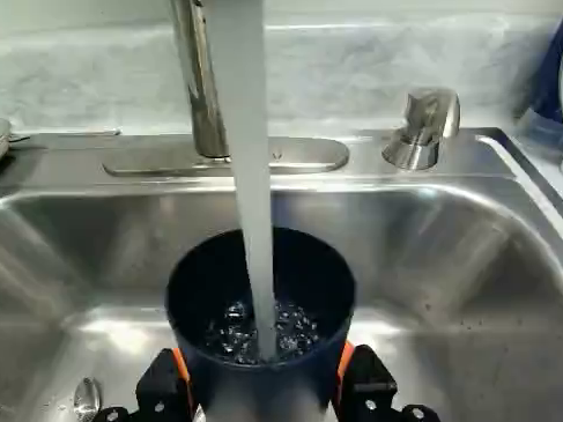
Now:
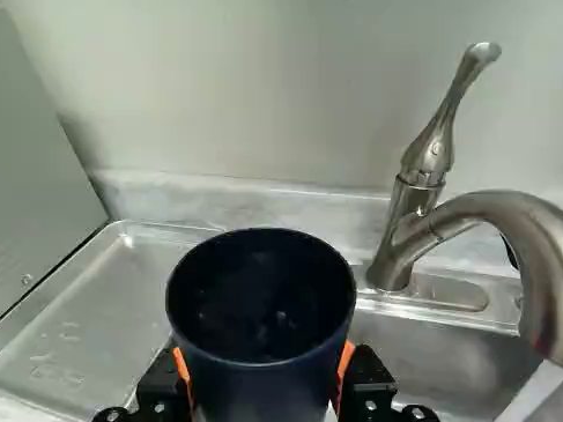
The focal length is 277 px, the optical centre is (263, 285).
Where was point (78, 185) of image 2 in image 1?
out of view
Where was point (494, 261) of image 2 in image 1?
[362, 113]
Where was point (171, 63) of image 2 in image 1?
out of view
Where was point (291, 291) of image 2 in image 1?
moved
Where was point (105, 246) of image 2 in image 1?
out of view
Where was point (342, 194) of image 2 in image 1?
[146, 32]
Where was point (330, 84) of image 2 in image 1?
out of view
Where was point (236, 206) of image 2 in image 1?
[13, 80]
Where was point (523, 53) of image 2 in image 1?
out of view
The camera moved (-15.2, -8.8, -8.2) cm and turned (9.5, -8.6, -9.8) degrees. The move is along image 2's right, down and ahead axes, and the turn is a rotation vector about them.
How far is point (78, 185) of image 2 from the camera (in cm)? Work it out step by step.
In image 1: out of view, so can't triangulate
Estimated depth ≈ 43.7 cm
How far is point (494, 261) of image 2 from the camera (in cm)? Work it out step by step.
In image 1: (362, 113)
Lens distortion: small
Without the rotation = (362, 113) rotated by (-9.5, 8.6, 9.8) degrees = (426, 183)
Parallax in y = 183 − 261 = -78 px
Pixels from centre = 183 − 285 = -102 px
Depth = (focal length × move down − pixels from centre × move ahead) ÷ parallax = (277 × (-8.8) − (-102) × (-8.2)) ÷ (-78) = (-2437.6 − 836.4) ÷ (-78) = -3274 ÷ (-78) = 42.0 cm
